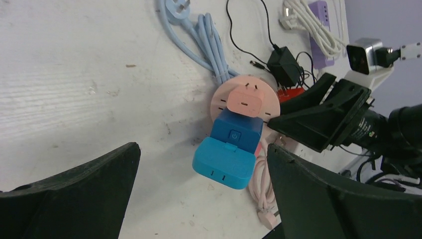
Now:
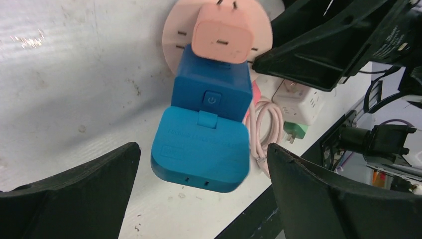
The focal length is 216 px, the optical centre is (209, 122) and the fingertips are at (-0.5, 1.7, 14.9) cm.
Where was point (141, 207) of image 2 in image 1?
[158, 227]
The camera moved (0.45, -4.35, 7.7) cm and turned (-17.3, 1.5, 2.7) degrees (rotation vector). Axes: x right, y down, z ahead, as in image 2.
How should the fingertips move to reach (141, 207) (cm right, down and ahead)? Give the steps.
In image 1: (158, 227)
Lens distortion: small
Corrected for the turn = (158, 227) rotated by (17.3, -1.5, -2.7) degrees = (160, 157)
Parallax in y = 157 - 207 = -50 px
Pixels from centre = 157 - 122 = 35 px
Depth = (focal length · move down - pixels from centre · move ahead) / parallax = (216 · (-4.35) - 35 · 7.7) / (-50) = (-939.6 - 269.5) / (-50) = -1209.1 / (-50) = 24.2 cm
Right of the camera = (x - centre x) · depth / focal length = (141 - 209) · 24.2 / 216 = -7.6 cm
Down from the camera = (y - centre y) · depth / focal length = (207 - 122) · 24.2 / 216 = 9.5 cm
From the fingertips = (right, down, depth) - fingertips = (-7.6, 9.5, 24.2) - (-0.5, 1.7, 14.9) = (-7.1, 7.8, 9.3) cm
Would the fingertips close on that exact spot? no
